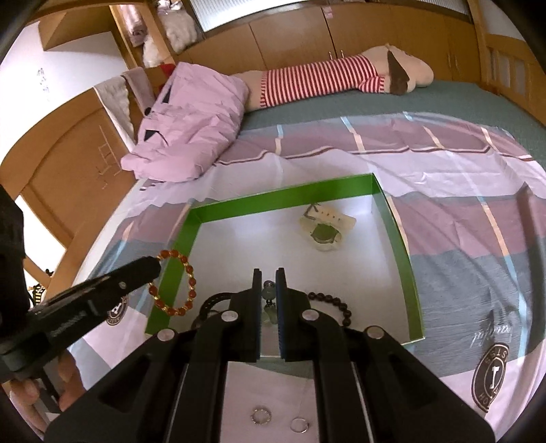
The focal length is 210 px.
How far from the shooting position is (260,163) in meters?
0.486

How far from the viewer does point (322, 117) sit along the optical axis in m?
0.579

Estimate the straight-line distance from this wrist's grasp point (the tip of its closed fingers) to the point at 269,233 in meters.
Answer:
0.193

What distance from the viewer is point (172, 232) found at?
0.404 meters

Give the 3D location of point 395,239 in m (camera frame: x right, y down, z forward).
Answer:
(0.127, 0.017, 0.186)

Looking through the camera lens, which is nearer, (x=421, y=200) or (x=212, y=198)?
(x=421, y=200)

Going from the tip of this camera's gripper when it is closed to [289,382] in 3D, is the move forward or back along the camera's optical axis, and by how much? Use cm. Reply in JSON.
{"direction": "forward", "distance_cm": 4.2}

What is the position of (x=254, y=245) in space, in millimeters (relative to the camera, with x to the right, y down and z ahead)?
(-23, 36, 316)

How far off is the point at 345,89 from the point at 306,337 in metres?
0.943

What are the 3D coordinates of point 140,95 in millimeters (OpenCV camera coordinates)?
(-532, -519, 624)

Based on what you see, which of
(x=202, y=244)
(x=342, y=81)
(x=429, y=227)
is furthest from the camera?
(x=342, y=81)

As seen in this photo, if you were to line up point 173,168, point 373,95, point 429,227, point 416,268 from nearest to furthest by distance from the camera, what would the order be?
point 416,268
point 429,227
point 173,168
point 373,95

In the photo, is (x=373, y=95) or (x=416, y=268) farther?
(x=373, y=95)

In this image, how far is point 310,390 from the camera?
15.9cm

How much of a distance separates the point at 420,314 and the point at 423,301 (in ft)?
0.272

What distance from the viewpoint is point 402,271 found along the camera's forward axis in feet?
0.554

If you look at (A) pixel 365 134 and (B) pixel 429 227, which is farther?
(A) pixel 365 134

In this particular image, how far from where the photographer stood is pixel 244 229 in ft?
1.096

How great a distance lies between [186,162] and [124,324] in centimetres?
41.8

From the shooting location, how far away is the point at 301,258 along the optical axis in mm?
275

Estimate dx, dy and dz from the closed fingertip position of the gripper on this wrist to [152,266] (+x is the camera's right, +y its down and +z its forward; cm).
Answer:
(-9.0, -0.3, 0.9)

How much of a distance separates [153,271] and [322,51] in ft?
3.844

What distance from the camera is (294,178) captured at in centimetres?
40.2

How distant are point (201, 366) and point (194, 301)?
25.4cm

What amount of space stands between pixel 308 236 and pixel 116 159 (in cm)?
71.5

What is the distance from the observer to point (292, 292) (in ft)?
0.324

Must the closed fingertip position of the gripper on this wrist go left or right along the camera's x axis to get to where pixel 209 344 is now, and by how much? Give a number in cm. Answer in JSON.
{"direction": "left", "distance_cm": 2.2}
